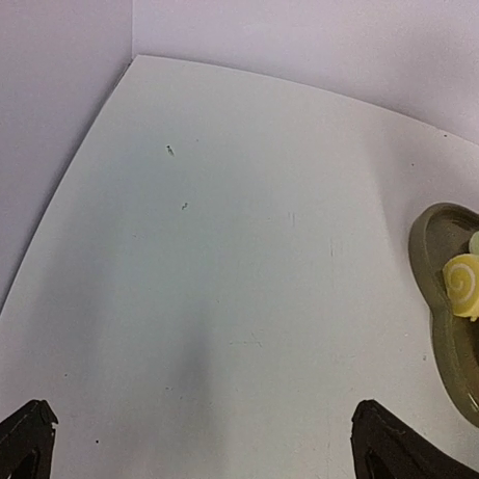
<question>By how much, and which way, is the yellow roll cake at (470, 286) off to the side of the gripper?
A) left by 0.236 m
B) right by 0.236 m</question>
<answer>B</answer>
<question>Along the gripper's pointing direction, how far is the fingertip plane from the yellow roll cake at (470, 286)?
A) 0.038 m
B) 0.076 m
C) 0.151 m
D) 0.019 m</question>
<answer>C</answer>
